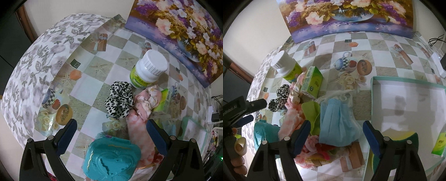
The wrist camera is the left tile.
the fluffy pink sock at x=139, y=135 → the leopard-print scrunchie at x=120, y=100 length (mm)	83
Euclidean distance the teal plastic case at x=111, y=157 to point x=106, y=138 (mm)	29
estimated depth of the green label at x=138, y=78 (mm)	174
real distance the green label at x=138, y=78 to the pale pink floral scrunchie at x=147, y=100 (mm)	53
spatial distance point x=123, y=71 to point x=145, y=150 (mm)	200
camera-to-fluffy pink sock at x=139, y=135 distance (mm)	151
